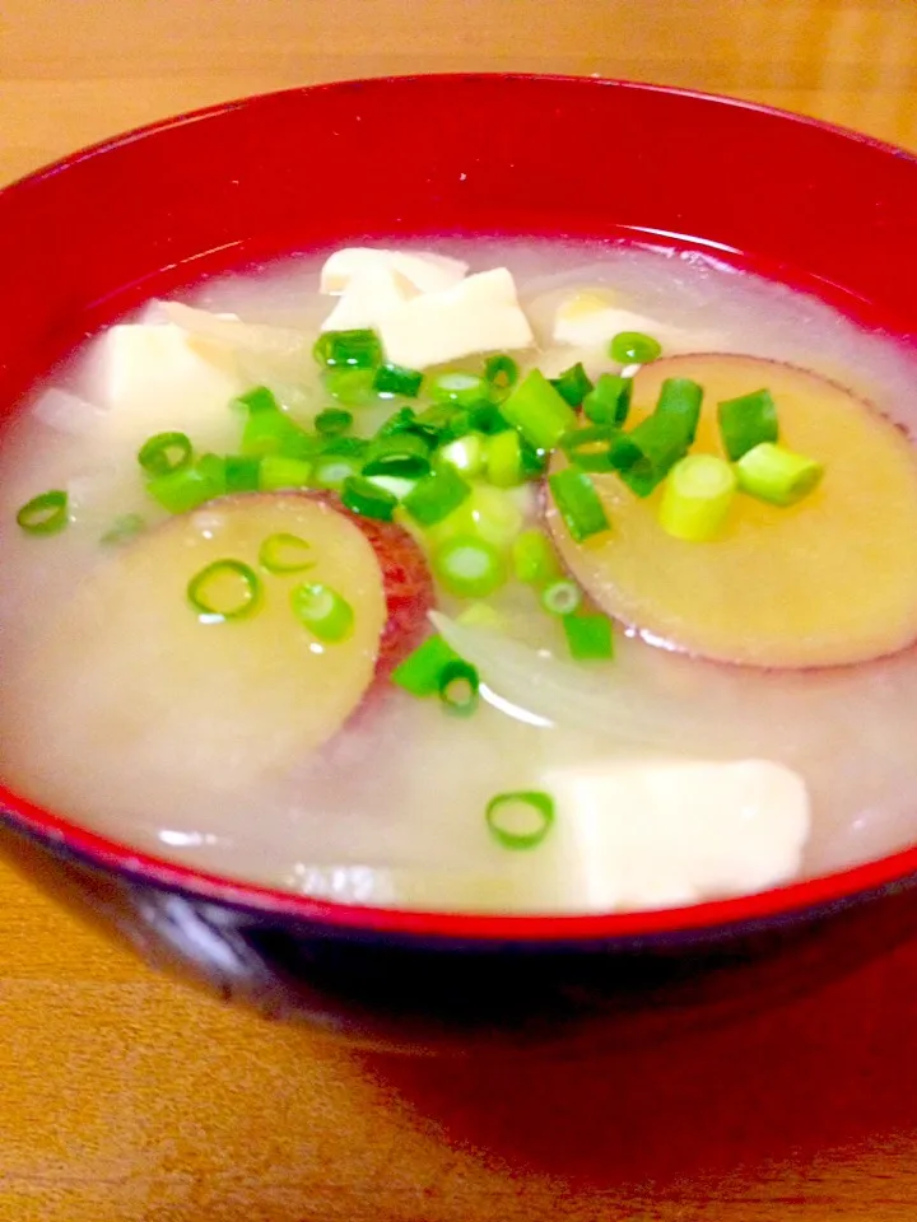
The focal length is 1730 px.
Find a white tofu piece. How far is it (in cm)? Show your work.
Location: (675, 829)
Opposite edges: (540, 849), (810, 821)
Size in pixels = sqrt((810 - 540)^2 + (849 - 821)^2) = 271 px
Physical size ≈ 2.5 cm
Distance from the camera = focal length * physical size / size in pixels = 1730 * 2.5 / 271 = 16.0 cm
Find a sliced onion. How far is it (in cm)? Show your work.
Location: (594, 698)
Opposite edges: (431, 619), (754, 749)
Size in pixels = sqrt((754 - 431)^2 + (749 - 619)^2) = 348 px
Physical size ≈ 3.5 cm
Distance from the camera = focal length * physical size / size in pixels = 1730 * 3.5 / 348 = 17.4 cm
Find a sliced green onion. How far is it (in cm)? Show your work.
Location: (664, 435)
Opposite edges: (636, 493), (690, 381)
Size in pixels = sqrt((690 - 636)^2 + (493 - 381)^2) = 124 px
Physical size ≈ 1.3 cm
Distance from the camera = focal length * physical size / size in pixels = 1730 * 1.3 / 124 = 18.1 cm
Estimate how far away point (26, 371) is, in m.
0.217
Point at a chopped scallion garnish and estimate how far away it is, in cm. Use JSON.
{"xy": [777, 474], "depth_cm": 18.2}
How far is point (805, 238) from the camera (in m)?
0.231
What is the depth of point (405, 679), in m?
0.174
